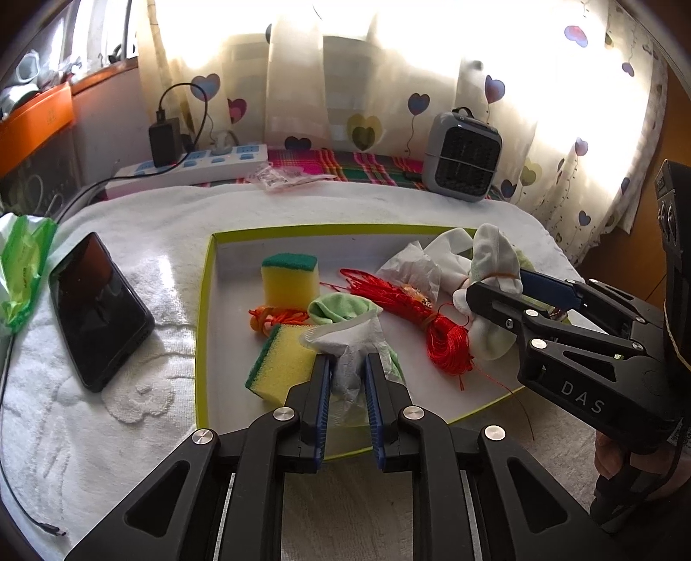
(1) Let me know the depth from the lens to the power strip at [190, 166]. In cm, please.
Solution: 28.6
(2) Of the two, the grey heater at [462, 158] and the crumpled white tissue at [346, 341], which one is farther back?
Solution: grey heater
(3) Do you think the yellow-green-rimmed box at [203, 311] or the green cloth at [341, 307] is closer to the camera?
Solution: yellow-green-rimmed box
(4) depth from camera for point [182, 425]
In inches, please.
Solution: 4.6
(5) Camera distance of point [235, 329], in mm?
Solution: 160
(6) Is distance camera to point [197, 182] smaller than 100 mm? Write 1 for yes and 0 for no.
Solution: 0
